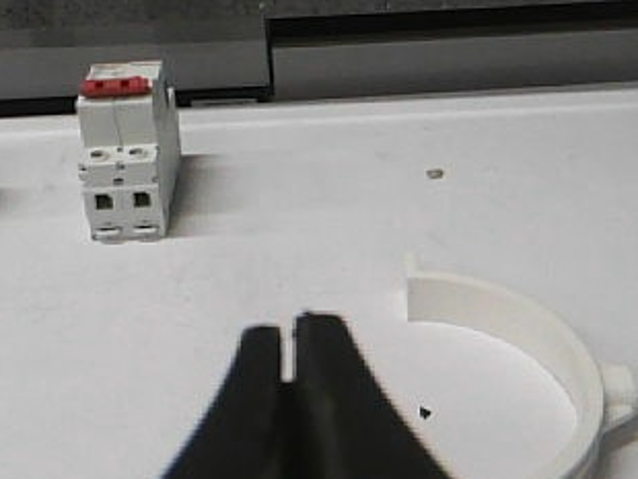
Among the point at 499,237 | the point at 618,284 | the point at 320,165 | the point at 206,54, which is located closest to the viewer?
the point at 618,284

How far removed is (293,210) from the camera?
49.0 cm

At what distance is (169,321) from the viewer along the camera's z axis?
1.393ft

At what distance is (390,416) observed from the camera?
0.091 meters

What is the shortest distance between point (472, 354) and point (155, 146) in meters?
0.171

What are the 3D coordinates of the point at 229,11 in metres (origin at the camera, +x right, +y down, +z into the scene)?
(-0.049, -0.124, 0.542)

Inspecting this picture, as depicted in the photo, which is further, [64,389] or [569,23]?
[569,23]

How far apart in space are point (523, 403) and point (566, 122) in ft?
0.719

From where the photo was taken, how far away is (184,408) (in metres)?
0.382

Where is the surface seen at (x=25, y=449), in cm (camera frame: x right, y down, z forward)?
(-10.4, 7.4, 36.8)

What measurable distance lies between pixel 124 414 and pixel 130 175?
0.391ft

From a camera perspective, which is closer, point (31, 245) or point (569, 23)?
point (31, 245)

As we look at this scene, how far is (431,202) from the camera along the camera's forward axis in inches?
19.28

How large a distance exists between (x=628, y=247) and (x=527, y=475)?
14.3cm

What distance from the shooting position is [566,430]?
365mm

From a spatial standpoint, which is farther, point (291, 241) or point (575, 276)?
point (291, 241)

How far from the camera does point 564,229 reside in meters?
0.467

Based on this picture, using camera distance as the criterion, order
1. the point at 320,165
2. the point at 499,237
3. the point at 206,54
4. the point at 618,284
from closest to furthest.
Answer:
1. the point at 618,284
2. the point at 499,237
3. the point at 320,165
4. the point at 206,54

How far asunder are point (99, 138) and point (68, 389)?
0.124 metres

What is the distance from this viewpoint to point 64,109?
0.581m

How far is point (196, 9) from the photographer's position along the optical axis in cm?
54.1

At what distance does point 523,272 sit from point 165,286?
15.4 centimetres

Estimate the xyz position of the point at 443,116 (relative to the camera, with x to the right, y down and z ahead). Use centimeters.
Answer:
(6.9, -6.9, 56.3)
